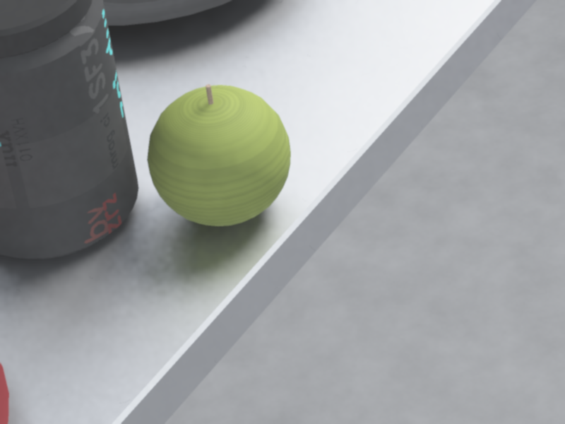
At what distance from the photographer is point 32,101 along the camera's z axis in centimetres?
89.1

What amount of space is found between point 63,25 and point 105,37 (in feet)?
0.113

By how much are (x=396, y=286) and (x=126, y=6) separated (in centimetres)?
120.6

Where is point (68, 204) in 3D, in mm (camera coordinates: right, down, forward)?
(-101, -4, 933)

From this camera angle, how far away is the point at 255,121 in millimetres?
929

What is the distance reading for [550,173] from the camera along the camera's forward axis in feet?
7.869

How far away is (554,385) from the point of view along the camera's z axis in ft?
6.984

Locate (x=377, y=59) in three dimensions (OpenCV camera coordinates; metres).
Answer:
(0.051, -0.081, 1.054)

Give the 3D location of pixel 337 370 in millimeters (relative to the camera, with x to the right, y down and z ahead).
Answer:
(61, 175, 2179)

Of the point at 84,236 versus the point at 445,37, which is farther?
the point at 445,37

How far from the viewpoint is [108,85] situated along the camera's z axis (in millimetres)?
922

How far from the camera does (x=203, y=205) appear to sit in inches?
36.62

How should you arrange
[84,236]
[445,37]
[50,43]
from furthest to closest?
[445,37] → [84,236] → [50,43]

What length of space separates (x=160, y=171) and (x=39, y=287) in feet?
0.265

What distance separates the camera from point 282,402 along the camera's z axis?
84.69 inches

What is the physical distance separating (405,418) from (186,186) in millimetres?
1223

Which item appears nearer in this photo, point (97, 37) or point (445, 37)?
point (97, 37)

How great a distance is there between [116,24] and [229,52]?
6.3 cm

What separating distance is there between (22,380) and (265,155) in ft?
0.506

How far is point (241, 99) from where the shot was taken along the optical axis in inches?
36.85

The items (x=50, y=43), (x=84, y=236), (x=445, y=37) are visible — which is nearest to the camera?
(x=50, y=43)

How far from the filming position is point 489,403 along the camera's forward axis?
2.118 meters
